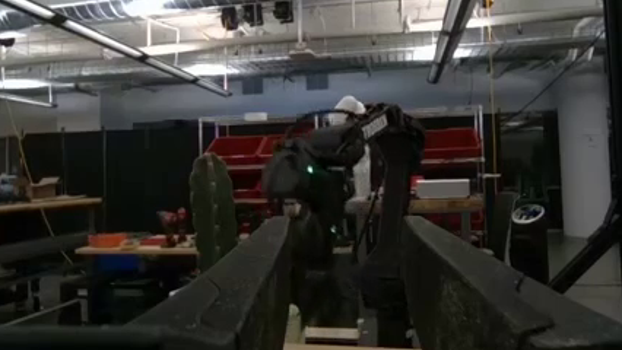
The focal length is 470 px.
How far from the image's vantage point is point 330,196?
627mm

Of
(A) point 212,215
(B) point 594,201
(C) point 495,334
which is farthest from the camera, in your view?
(B) point 594,201

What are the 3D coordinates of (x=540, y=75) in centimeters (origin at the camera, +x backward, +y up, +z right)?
(-478.7, 102.6, 235.7)

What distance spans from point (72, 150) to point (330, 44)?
107.30 inches

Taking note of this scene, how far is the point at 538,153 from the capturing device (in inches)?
184.27

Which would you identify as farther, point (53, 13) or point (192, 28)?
point (192, 28)

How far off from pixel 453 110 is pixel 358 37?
1.210m

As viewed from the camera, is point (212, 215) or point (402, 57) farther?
point (402, 57)

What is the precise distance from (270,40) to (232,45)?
44.1cm

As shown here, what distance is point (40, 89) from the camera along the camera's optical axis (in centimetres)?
492.3

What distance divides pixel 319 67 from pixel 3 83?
3269 millimetres

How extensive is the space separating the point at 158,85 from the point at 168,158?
1.118 meters

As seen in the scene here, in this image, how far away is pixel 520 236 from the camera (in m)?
1.875

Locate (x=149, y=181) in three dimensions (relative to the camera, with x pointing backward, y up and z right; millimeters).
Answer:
(-4410, -59, -1504)

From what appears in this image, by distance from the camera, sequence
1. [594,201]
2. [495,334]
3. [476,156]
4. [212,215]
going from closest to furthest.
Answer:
[495,334] < [212,215] < [476,156] < [594,201]

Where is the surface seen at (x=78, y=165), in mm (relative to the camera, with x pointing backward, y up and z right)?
(-4291, 88, -2122)

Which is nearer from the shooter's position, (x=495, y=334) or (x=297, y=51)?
(x=495, y=334)

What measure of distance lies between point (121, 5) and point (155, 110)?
1526mm

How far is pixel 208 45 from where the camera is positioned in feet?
15.802

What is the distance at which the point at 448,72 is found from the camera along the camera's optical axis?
4.945 metres

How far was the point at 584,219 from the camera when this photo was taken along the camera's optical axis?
4583mm

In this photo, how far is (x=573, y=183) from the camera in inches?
181.83

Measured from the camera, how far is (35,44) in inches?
183.90
